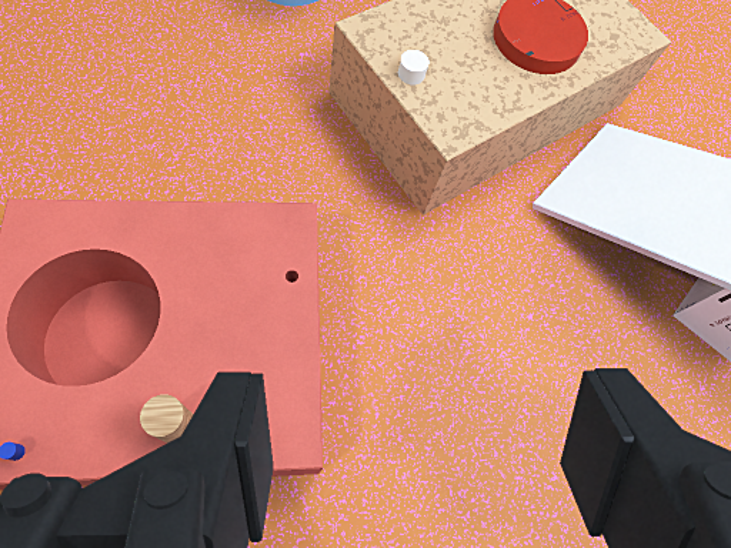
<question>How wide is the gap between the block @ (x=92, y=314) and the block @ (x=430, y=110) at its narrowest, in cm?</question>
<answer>5.1</answer>
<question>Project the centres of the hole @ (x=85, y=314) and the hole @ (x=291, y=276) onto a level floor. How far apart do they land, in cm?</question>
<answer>7.1</answer>
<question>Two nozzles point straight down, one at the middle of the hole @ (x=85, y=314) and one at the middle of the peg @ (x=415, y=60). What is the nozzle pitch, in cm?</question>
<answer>15.8</answer>
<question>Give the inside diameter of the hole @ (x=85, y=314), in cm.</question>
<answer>4.9</answer>
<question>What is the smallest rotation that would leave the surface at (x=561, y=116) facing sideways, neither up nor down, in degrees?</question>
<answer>0</answer>
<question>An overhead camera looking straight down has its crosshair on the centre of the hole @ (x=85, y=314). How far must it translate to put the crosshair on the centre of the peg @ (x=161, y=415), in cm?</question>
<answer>5.1</answer>
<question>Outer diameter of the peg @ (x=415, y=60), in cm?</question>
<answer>1.2</answer>
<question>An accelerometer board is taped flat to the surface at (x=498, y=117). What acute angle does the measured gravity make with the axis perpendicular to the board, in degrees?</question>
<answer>0</answer>
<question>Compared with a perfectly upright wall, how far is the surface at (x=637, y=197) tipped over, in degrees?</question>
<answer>65</answer>
